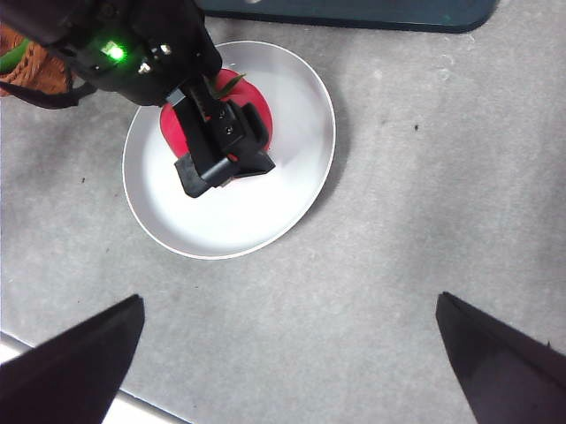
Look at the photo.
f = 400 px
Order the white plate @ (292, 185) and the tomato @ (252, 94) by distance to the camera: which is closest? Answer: the tomato
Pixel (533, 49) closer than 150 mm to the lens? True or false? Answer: false
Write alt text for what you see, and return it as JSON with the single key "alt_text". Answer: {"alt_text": "A black robot gripper around a red, tomato-like object over a white plate on a grey surface"}
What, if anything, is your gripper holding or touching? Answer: My gripper has its jaws around a round red object with a green top that looks like a tomato.
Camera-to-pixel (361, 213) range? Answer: 293 mm
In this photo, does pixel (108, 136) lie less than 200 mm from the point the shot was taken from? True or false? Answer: false
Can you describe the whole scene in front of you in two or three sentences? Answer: A black gripper with a glowing green light reaches in from the upper left and has its jaws around a round red object with a green top, over a white plate. The plate sits on a mottled grey surface that is mostly empty. Part of a dark flat object with a rounded corner shows at the top edge, and something reddish-brown with a bit of green is partly visible at the left.
